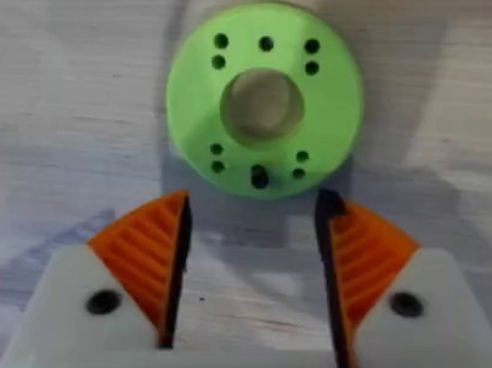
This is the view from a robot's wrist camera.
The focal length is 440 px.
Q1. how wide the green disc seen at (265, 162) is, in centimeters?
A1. 8.6 cm

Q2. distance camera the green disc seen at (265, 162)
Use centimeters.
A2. Its depth is about 20.6 cm.

